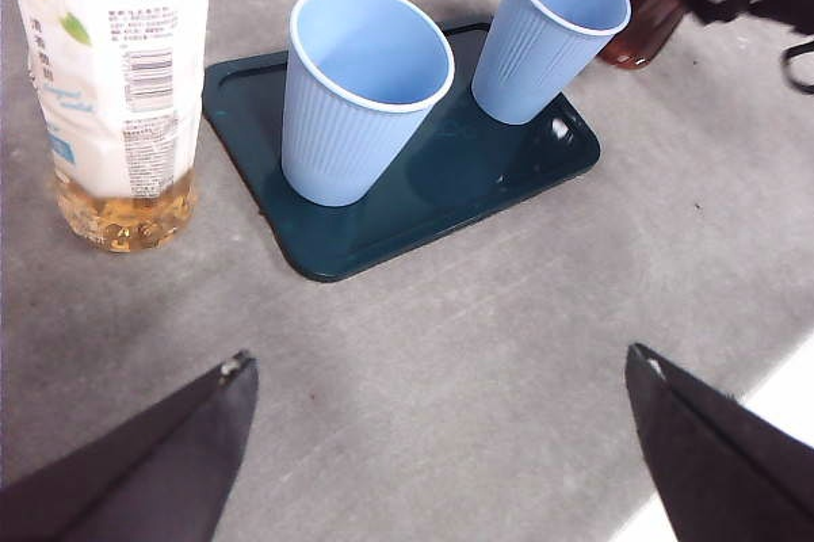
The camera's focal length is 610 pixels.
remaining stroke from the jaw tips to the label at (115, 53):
4.3 in
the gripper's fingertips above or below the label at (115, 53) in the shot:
Below
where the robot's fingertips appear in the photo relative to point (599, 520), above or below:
Above
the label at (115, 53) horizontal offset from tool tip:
Left by 4.4 in
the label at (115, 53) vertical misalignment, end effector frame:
Up by 2.0 in
